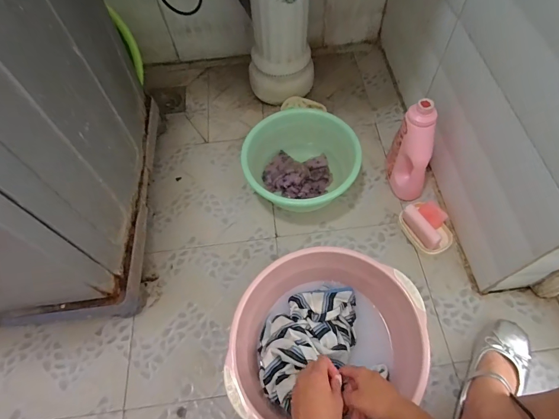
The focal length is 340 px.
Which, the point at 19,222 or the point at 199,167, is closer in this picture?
the point at 19,222

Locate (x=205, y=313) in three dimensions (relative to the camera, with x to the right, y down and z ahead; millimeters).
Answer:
(-150, 212, 697)

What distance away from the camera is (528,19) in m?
0.463

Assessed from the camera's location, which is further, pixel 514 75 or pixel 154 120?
pixel 154 120

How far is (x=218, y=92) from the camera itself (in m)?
1.038

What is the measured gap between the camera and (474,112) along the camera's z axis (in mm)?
625

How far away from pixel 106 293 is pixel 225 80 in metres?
0.720

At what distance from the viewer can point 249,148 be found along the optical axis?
2.455 ft

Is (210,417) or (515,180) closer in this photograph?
(515,180)

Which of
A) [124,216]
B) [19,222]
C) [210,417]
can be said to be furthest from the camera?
[124,216]

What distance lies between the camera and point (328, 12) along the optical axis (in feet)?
3.280

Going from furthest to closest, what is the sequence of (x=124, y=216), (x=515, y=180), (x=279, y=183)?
(x=279, y=183), (x=124, y=216), (x=515, y=180)

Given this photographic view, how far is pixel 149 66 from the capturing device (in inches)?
43.40

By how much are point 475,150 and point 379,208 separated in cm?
24.5

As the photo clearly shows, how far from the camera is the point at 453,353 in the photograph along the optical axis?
2.083 ft

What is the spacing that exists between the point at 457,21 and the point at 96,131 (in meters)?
0.707

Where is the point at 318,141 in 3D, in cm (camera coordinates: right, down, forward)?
(10.1, -17.1, 85.4)

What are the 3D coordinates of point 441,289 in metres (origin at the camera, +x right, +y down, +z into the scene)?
(0.338, 0.166, 0.690)

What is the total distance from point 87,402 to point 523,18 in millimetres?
947

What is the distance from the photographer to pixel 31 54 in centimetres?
44.2

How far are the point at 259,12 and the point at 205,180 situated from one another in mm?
410

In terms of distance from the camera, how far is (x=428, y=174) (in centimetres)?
84.9

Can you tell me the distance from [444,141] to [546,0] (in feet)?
1.136
